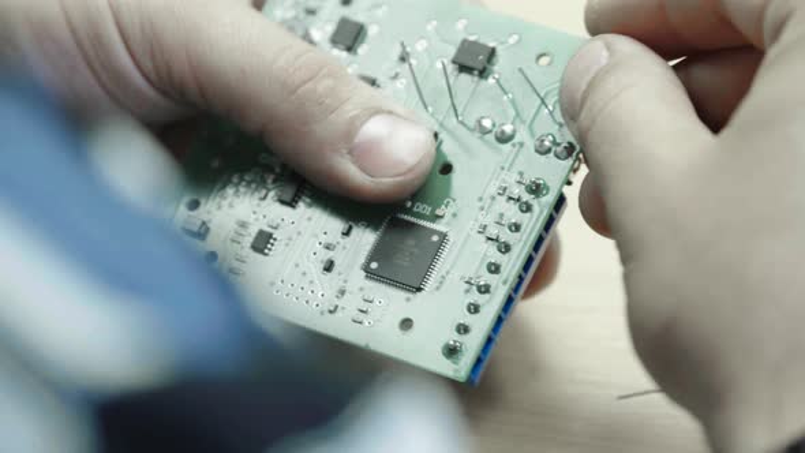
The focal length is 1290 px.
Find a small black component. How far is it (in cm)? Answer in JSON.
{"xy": [405, 254], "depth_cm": 22.7}
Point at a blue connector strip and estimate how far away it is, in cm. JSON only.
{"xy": [515, 294], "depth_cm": 22.5}
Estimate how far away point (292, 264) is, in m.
0.23
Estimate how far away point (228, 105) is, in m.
0.24
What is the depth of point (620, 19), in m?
0.23
